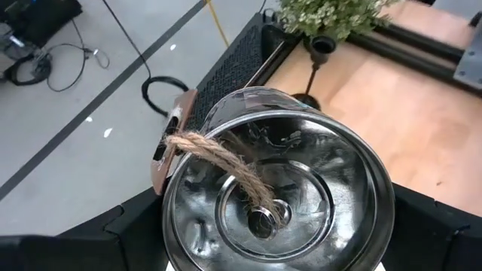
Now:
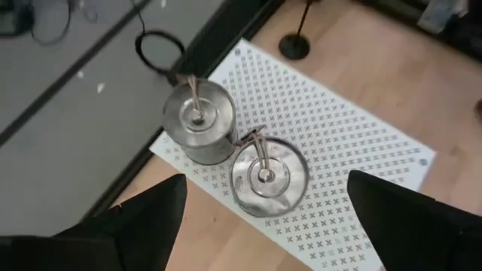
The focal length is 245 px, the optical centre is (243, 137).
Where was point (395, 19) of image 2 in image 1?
[421, 71]
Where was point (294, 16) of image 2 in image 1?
[301, 72]
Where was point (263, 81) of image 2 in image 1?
hidden
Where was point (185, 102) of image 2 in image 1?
hidden
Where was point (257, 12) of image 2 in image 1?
[259, 69]
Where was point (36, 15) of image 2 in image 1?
[53, 64]
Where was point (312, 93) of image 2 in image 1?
hidden
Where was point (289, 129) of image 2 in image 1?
hidden
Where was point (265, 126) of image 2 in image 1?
hidden
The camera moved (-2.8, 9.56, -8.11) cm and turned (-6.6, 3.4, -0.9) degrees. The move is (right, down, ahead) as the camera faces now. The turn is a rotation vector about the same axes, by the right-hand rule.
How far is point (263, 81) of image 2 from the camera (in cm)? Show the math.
In image 1: hidden, so can't triangulate
Depth by eye ≈ 35.8 cm
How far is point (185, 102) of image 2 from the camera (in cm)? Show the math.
In image 1: hidden, so can't triangulate
Depth by eye ≈ 24.9 cm
